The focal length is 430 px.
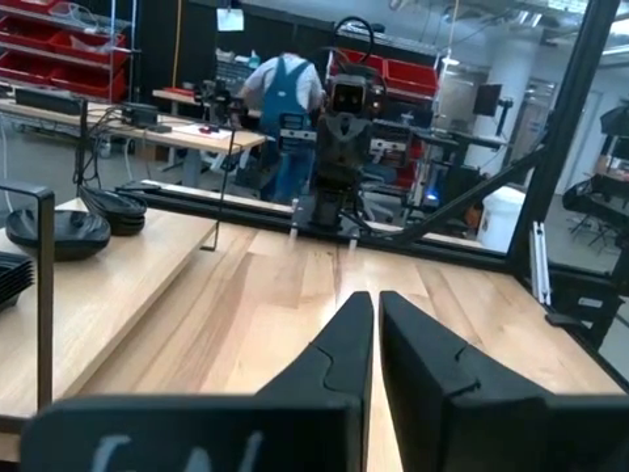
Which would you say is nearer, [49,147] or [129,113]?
[129,113]

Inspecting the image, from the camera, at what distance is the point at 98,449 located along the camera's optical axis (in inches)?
1.42

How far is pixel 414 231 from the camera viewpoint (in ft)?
2.547

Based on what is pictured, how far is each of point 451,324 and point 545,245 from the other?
310 mm

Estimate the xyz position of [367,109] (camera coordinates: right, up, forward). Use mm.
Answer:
(77, 181, 607)

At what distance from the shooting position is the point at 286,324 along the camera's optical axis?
0.484 m

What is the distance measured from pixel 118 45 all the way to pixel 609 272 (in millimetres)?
4259

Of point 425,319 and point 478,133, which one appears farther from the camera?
point 478,133

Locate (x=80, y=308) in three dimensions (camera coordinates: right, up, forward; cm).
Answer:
(-19.7, -6.2, 36.7)

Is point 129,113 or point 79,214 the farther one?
point 129,113

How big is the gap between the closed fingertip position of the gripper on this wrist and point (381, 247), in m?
0.685

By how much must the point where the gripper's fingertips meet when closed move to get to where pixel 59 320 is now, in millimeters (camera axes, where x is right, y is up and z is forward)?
(-219, -47, 238)

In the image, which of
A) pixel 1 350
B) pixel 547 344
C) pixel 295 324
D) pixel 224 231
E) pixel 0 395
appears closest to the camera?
pixel 0 395

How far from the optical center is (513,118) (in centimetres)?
358.2

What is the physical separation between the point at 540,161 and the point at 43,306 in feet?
2.474

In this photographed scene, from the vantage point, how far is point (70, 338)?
1.074 ft

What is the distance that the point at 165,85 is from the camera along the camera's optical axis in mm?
3961

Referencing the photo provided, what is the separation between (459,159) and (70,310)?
3.374 meters

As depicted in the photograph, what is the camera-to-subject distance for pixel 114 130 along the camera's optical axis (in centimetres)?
192.9

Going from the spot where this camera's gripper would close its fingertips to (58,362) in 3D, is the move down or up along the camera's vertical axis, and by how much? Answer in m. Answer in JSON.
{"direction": "down", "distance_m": 0.067}

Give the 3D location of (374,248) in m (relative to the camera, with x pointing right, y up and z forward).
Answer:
(0.111, -0.023, 0.780)

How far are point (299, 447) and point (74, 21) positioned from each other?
15.815ft

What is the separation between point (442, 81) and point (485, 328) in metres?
3.501

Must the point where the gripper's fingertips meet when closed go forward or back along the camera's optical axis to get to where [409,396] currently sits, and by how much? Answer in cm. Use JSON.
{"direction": "back", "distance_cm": 3.3}

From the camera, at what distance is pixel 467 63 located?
12.313 ft

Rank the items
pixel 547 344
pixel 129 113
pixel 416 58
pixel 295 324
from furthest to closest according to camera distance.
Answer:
1. pixel 416 58
2. pixel 129 113
3. pixel 547 344
4. pixel 295 324

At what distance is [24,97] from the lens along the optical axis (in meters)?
2.086
